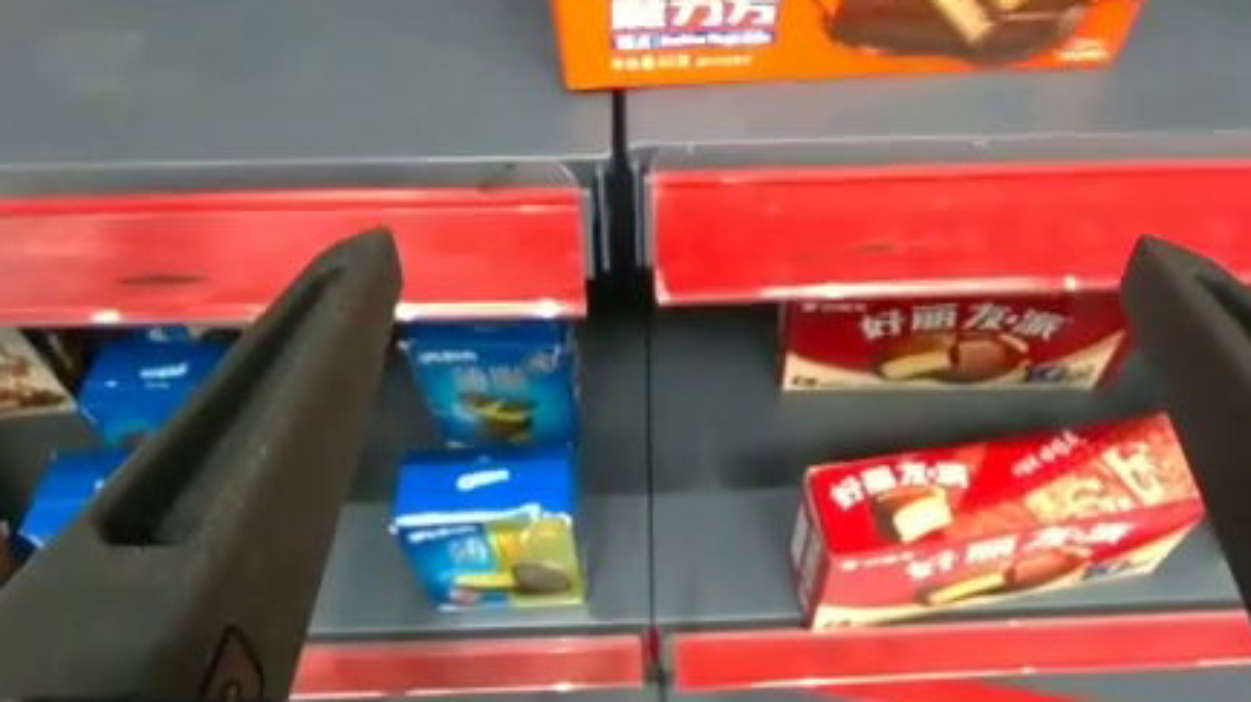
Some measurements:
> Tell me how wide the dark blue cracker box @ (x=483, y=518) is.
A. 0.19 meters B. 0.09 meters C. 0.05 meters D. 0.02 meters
B.
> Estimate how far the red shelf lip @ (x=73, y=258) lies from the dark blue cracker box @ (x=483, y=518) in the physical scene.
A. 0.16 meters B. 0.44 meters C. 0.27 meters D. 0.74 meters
C.
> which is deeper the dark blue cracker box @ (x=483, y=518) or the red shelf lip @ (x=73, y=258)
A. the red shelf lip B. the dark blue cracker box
B.
